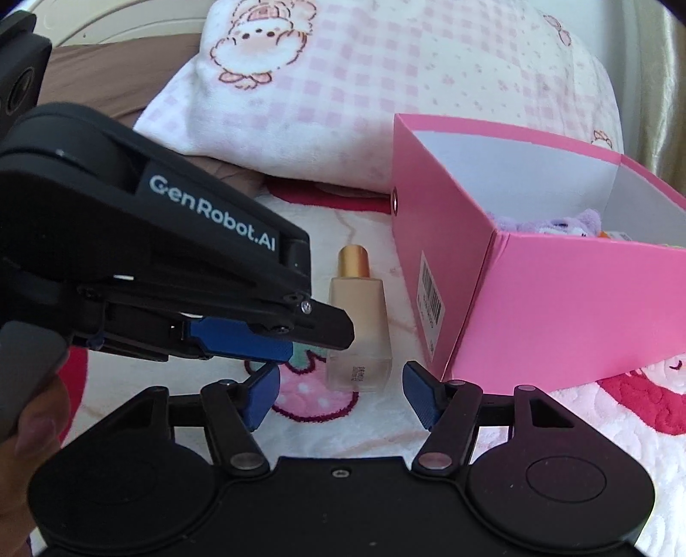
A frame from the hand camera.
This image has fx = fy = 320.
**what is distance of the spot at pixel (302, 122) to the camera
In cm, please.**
In camera coordinates, the spot at pixel (302, 122) has a depth of 25.4 centimetres.

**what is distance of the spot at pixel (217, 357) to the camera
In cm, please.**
In camera coordinates, the spot at pixel (217, 357) has a depth of 19.1 centimetres.

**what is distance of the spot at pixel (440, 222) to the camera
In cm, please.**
In camera coordinates, the spot at pixel (440, 222) has a depth of 13.9 centimetres.

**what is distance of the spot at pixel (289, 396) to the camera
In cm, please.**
In camera coordinates, the spot at pixel (289, 396) has a depth of 16.9 centimetres.

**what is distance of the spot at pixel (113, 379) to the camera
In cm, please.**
In camera coordinates, the spot at pixel (113, 379) has a depth of 17.2 centimetres.

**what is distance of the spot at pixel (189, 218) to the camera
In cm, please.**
In camera coordinates, the spot at pixel (189, 218) has a depth of 5.5 centimetres.

